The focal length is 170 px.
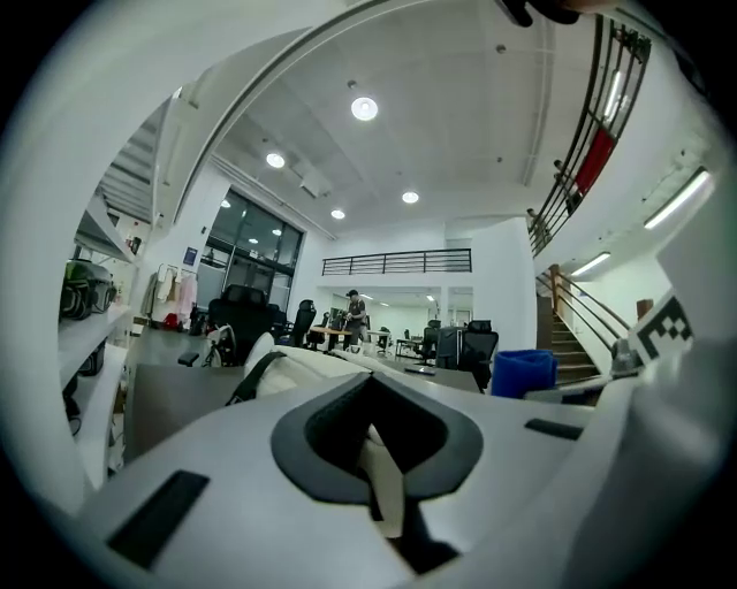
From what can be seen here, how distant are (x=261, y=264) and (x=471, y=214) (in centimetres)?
744.1

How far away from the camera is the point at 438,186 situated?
206.51 inches

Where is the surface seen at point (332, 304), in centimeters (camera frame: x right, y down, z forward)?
(-164.4, 74.5, 763.8)

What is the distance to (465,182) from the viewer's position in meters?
4.81

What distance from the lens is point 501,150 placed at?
339.3cm

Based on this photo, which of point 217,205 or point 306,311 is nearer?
point 306,311

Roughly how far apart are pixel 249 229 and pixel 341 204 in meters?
3.61

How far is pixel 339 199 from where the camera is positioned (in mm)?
6358

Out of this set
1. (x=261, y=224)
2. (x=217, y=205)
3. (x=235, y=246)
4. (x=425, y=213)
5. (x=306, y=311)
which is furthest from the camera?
(x=425, y=213)

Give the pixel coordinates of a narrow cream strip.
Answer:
(381, 476)

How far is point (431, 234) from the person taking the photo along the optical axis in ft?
19.75

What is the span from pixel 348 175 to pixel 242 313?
227.45 inches

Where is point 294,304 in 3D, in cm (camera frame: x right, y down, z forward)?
(-282.4, 63.0, 624.4)

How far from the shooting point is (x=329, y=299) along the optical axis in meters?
7.75

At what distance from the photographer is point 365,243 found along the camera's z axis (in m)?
7.11

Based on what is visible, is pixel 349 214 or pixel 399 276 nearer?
pixel 399 276

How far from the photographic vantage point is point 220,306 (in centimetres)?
106.6

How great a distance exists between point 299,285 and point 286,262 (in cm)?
104.6
